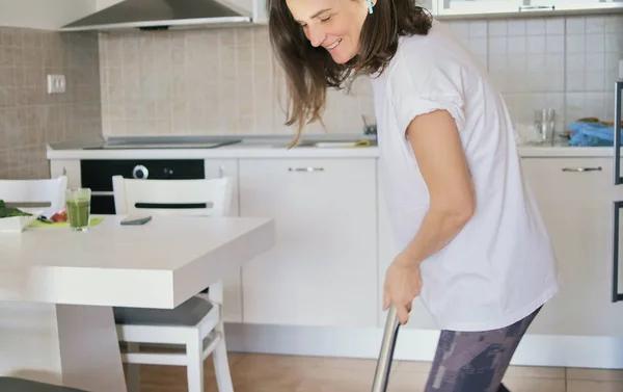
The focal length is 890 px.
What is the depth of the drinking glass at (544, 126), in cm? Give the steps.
Endpoints: (544, 108), (544, 143)
True size ≈ 14.7 cm
Size in pixels = 143 - 108 = 35 px
Depth = focal length · true size / size in pixels = 890 · 14.7 / 35 = 373.8 cm
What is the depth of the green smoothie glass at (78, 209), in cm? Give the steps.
Endpoints: (80, 188), (78, 231)
True size ≈ 11.8 cm
Size in pixels = √((80 - 78)² + (231 - 188)²) = 43 px
Depth = focal length · true size / size in pixels = 890 · 11.8 / 43 = 244.2 cm
